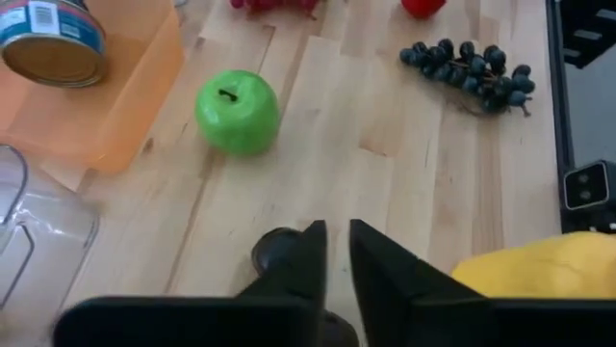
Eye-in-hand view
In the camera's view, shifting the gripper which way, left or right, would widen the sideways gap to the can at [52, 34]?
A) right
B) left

A) right

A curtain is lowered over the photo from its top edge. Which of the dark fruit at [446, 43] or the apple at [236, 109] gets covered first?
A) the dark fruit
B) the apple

A) the dark fruit

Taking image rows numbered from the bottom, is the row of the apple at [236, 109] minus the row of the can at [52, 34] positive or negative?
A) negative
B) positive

A) negative

